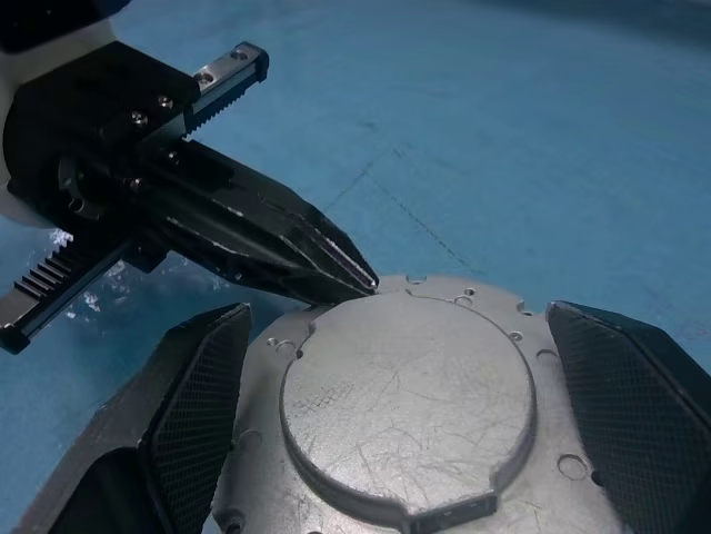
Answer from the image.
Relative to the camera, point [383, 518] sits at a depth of 77 millimeters.
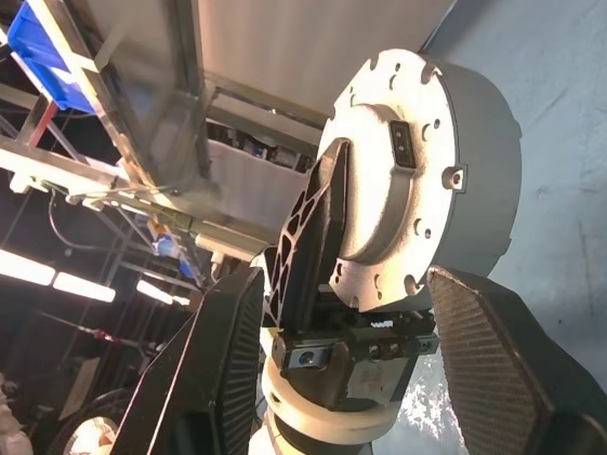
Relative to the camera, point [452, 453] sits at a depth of 255 millimeters.
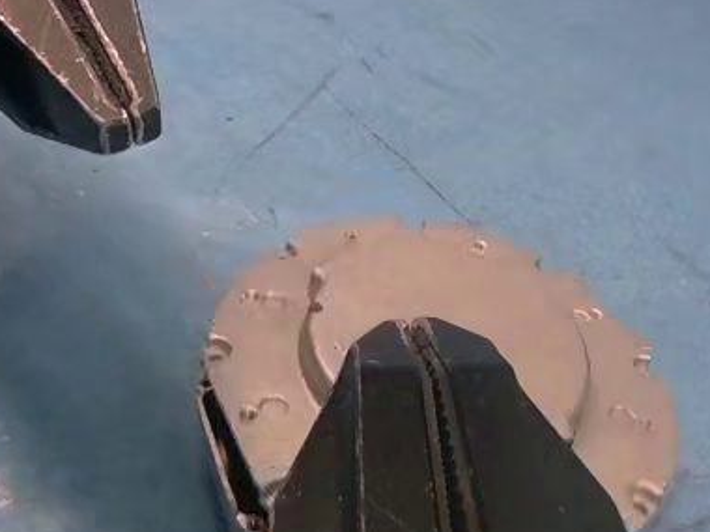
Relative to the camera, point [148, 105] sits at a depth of 97 millimeters.
